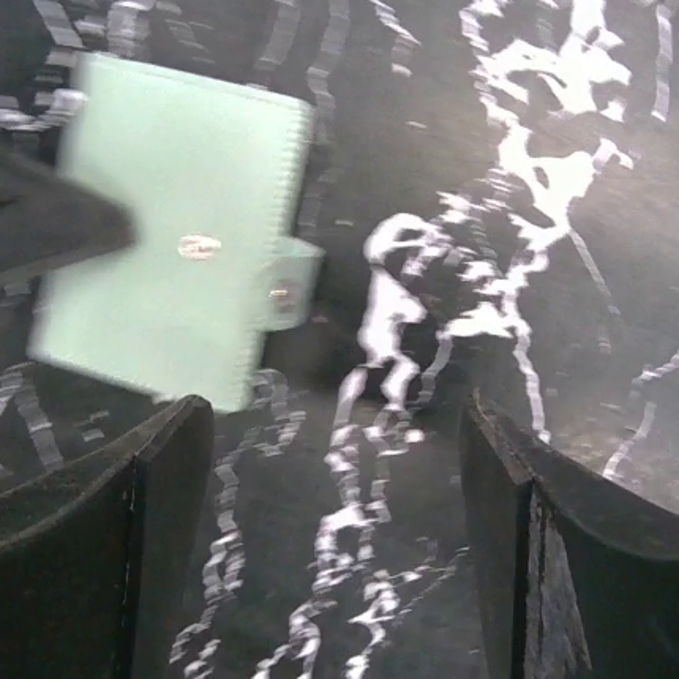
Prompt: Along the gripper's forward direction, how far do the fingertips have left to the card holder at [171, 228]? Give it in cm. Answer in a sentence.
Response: Only counting the approach direction, the card holder at [171, 228] is forward of the fingertip plane by 8.7 centimetres.

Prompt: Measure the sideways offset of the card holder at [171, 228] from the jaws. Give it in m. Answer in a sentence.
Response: With respect to the gripper tips, the lateral displacement of the card holder at [171, 228] is 0.055 metres left.

